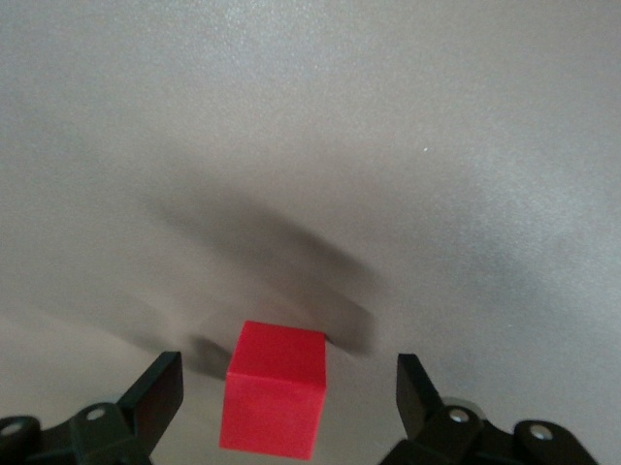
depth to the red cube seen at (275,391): 0.121m
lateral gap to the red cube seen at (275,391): left: 0.002m
